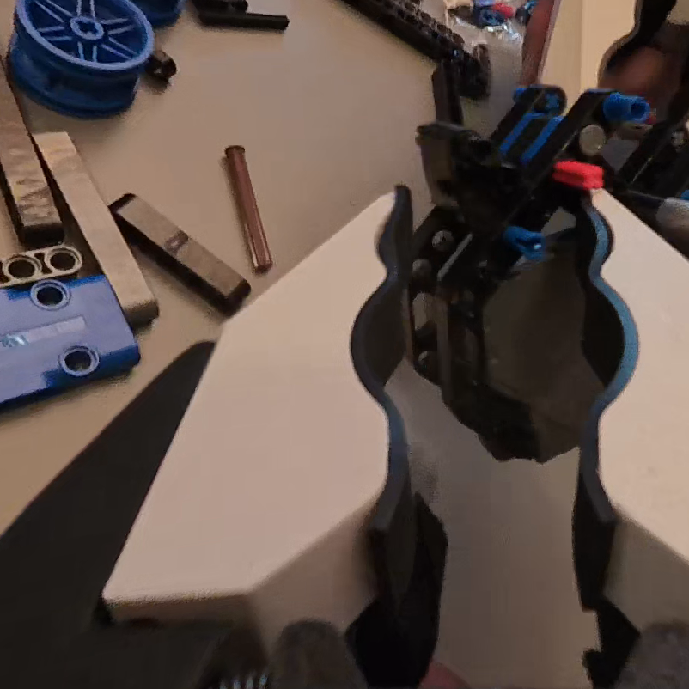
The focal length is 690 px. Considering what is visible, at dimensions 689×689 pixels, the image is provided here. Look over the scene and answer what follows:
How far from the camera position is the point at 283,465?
8.1 cm

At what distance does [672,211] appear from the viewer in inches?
4.99

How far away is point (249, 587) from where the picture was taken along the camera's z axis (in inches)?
2.74

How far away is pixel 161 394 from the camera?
93mm

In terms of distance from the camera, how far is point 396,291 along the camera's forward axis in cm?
10.4

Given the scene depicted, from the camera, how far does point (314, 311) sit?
0.334 feet

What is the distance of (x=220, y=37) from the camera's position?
0.23m

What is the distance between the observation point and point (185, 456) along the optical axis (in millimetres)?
84

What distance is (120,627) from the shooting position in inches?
2.76

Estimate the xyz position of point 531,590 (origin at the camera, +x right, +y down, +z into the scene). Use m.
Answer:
(0.054, 0.067, 0.192)
